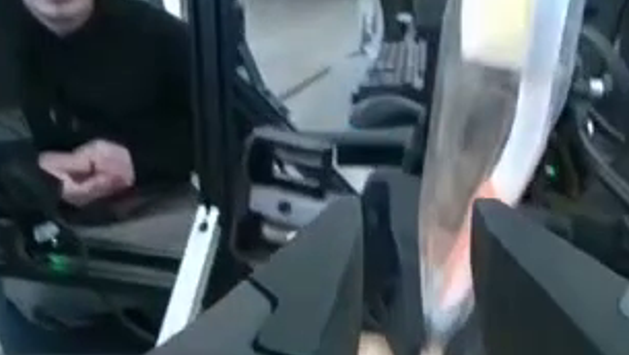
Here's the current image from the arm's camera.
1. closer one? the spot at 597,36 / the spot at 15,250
It's the spot at 597,36.
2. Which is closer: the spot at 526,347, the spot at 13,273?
The spot at 526,347 is the nearer one.
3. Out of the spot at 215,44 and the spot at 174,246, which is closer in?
The spot at 215,44 is nearer the lens.
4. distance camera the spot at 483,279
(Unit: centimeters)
Roughly 9.7 cm.
